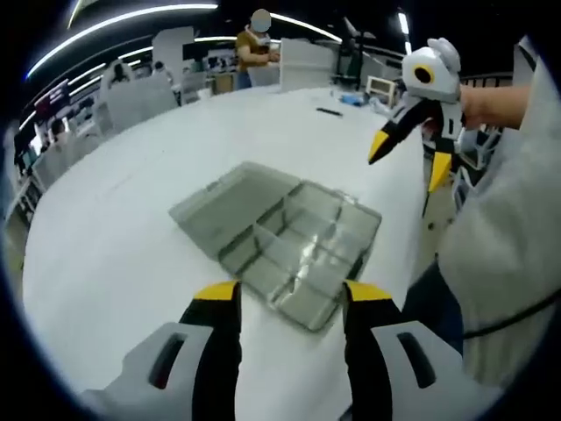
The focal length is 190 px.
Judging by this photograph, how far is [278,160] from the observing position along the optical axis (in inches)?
14.97

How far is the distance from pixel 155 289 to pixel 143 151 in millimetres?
468

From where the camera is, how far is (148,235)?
0.730 ft

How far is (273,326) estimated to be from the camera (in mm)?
158

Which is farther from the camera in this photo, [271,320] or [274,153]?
[274,153]

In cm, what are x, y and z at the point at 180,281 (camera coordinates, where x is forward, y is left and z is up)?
(18.3, 13.1, -9.2)

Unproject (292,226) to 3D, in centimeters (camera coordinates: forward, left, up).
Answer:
(25.4, -0.5, -3.1)

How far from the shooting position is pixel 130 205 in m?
0.26

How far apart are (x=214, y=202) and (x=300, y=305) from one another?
0.19 meters

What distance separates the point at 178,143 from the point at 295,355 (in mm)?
553

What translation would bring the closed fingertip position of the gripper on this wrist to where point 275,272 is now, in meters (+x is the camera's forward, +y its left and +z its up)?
(0.081, 0.012, -0.028)

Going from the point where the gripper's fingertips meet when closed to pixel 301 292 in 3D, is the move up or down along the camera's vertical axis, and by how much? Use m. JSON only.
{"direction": "down", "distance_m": 0.046}

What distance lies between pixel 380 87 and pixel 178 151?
1234 mm

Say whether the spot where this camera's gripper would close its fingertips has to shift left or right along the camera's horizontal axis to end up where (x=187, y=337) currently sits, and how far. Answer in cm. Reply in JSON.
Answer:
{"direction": "left", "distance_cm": 3.6}

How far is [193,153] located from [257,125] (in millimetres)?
223

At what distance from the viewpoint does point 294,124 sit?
549 mm

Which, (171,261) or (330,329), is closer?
(330,329)

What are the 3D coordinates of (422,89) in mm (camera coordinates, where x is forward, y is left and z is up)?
(159, -172, 147)

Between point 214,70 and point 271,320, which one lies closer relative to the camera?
point 271,320

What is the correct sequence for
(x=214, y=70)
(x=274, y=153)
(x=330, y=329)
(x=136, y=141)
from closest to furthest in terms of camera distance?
1. (x=330, y=329)
2. (x=274, y=153)
3. (x=136, y=141)
4. (x=214, y=70)

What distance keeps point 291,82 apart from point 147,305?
1.28 meters

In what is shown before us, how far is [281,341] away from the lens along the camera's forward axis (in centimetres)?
14.7

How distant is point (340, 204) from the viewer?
9.49 inches

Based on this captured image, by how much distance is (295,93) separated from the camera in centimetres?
100.9

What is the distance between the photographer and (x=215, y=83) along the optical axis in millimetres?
2867

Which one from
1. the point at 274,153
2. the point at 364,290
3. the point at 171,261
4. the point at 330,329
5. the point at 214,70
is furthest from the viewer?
the point at 214,70

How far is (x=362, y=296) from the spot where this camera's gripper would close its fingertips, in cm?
5.8
